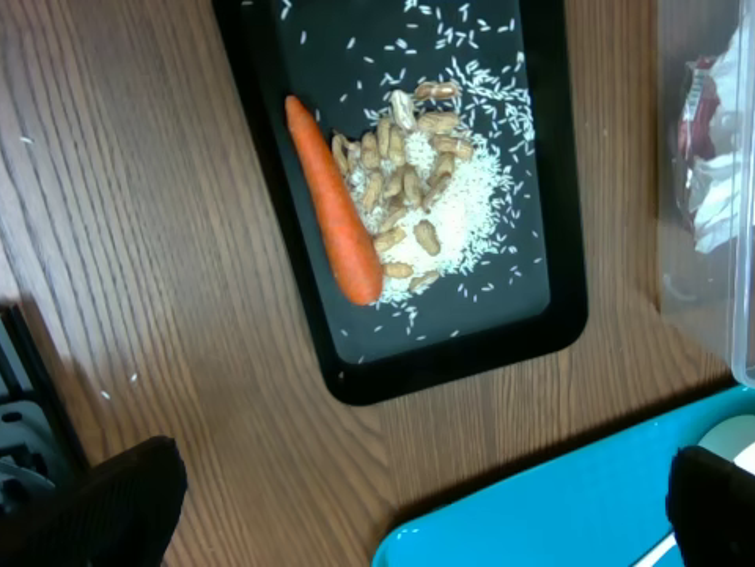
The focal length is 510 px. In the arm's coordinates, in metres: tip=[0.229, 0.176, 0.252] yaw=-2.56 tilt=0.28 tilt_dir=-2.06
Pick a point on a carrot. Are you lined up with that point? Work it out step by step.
Carrot: pixel (354, 262)
Spot straight below the gripper: (334, 219)
Offset right in the picture ≈ 0.011 m
Offset up in the picture ≈ -0.027 m
Picture right, in the arm's axes = (cos(yaw), sin(yaw)) = (cos(-2.56), sin(-2.56)) = (-0.836, -0.549)
Picture up, in the arm's axes = (-sin(yaw), cos(yaw)) = (0.549, -0.836)
Move = offset right · picture right + offset up · picture up = 0.011 · (-0.836, -0.549) + (-0.027) · (0.549, -0.836) = (-0.024, 0.017) m
Goal = tip + move = (0.229, 0.176) + (-0.024, 0.017) = (0.205, 0.193) m
Length of the move = √((-0.024)² + 0.017²) = 0.029 m
Lined up (within 0.02 m)? 0.029 ≥ 0.02, so no
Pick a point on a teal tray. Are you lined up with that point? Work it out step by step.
Teal tray: pixel (574, 512)
Spot straight below the gripper: (334, 219)
Offset right in the picture ≈ 0.207 m
Offset up in the picture ≈ -0.284 m
Picture right, in the arm's axes = (cos(yaw), sin(yaw)) = (cos(-2.56), sin(-2.56)) = (-0.836, -0.549)
Picture up, in the arm's axes = (-sin(yaw), cos(yaw)) = (0.549, -0.836)
Move = offset right · picture right + offset up · picture up = 0.207 · (-0.836, -0.549) + (-0.284) · (0.549, -0.836) = (-0.329, 0.124) m
Goal = tip + move = (0.229, 0.176) + (-0.329, 0.124) = (-0.100, 0.300) m
Length of the move = √((-0.329)² + 0.124²) = 0.352 m
Lined up (within 0.02 m)? 0.352 ≥ 0.02, so no
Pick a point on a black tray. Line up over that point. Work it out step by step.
Black tray: pixel (522, 322)
Spot straight below the gripper: (334, 219)
Offset right in the picture ≈ 0.140 m
Offset up in the picture ≈ -0.088 m
Picture right, in the arm's axes = (cos(yaw), sin(yaw)) = (cos(-2.56), sin(-2.56)) = (-0.836, -0.549)
Picture up, in the arm's axes = (-sin(yaw), cos(yaw)) = (0.549, -0.836)
Move = offset right · picture right + offset up · picture up = 0.140 · (-0.836, -0.549) + (-0.088) · (0.549, -0.836) = (-0.165, -0.003) m
Goal = tip + move = (0.229, 0.176) + (-0.165, -0.003) = (0.064, 0.173) m
Length of the move = √((-0.165)² + (-0.003)²) = 0.165 m
Lined up before moving (within 0.02 m)? 0.165 ≥ 0.02, so no
